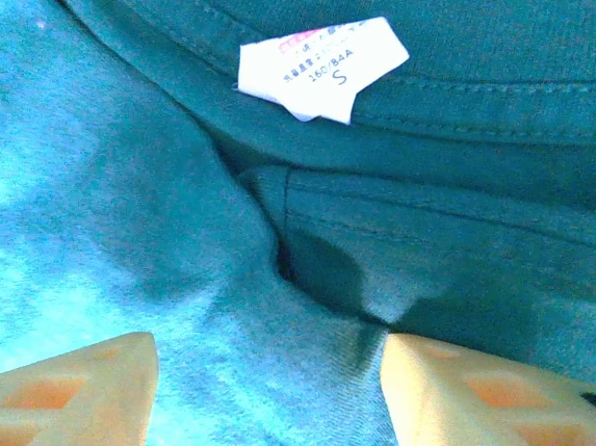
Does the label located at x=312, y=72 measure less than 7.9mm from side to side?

No.

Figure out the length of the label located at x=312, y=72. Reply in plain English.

36mm or so.

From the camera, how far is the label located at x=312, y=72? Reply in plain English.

The label located at x=312, y=72 sits about 88mm away.

